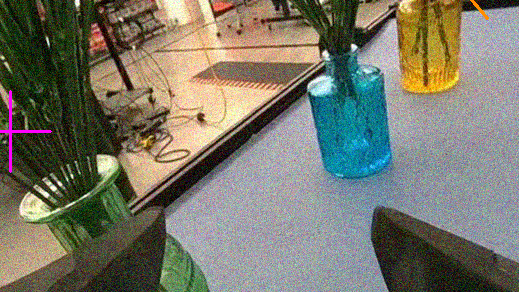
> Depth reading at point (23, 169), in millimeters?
Around 151 mm.
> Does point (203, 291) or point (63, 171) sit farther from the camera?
Point (203, 291) is further.
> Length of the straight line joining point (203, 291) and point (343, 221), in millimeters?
Around 129 mm, point to point.
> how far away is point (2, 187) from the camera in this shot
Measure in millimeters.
Roughly 2722 mm from the viewpoint.
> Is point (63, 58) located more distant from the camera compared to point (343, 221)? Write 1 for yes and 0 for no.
0
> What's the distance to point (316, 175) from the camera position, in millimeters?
Looks like 353 mm.
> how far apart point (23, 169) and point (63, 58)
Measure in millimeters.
approx 53 mm
